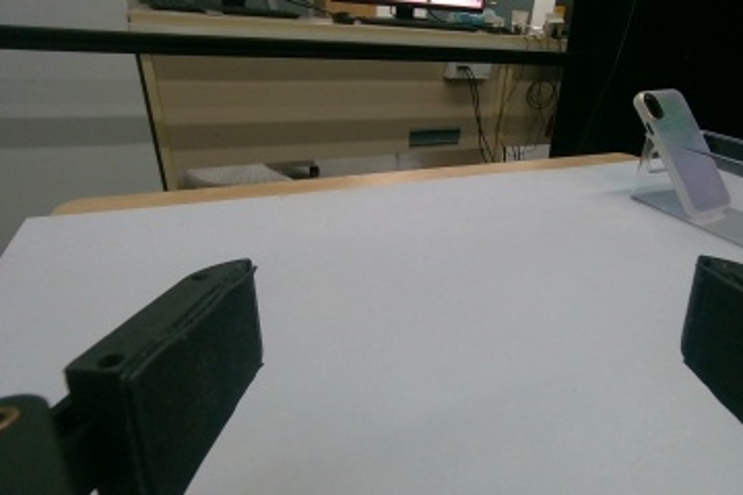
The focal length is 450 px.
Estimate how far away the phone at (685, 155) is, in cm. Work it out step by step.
True size ~ 15.1 cm
Edge pixels: (654, 90), (715, 217)
Size in pixels = sqrt((715 - 654)**2 + (217 - 90)**2) = 141 px
Distance from the camera = focal length * true size / size in pixels = 450 * 15.1 / 141 = 48.2 cm
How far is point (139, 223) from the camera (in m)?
0.365
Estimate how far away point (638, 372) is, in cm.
24.9
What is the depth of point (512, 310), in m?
0.295
